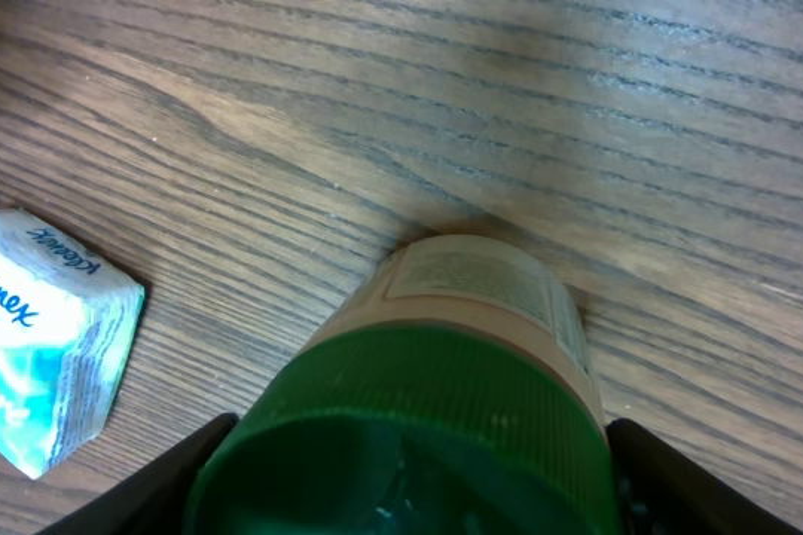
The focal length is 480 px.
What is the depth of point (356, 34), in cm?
12.4
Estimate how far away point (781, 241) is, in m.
0.122
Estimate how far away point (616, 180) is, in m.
0.124
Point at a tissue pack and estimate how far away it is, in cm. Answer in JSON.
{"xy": [54, 303], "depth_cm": 13.8}
